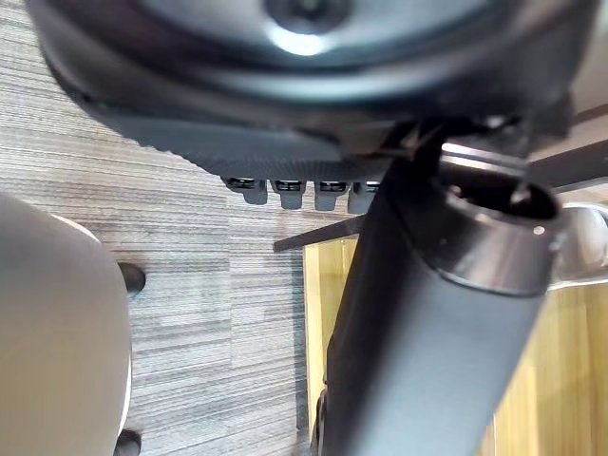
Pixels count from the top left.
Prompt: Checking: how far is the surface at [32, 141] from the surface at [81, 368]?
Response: Roughly 49.2cm

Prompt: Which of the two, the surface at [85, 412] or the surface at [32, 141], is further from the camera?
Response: The surface at [32, 141]

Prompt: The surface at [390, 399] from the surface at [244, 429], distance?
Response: Roughly 66.3cm

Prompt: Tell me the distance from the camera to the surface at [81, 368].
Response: Roughly 14.7cm

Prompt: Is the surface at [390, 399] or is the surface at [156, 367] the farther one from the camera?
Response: The surface at [156, 367]

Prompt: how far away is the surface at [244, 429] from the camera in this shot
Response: Roughly 58.0cm

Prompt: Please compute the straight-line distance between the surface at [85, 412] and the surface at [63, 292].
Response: Roughly 6.3cm

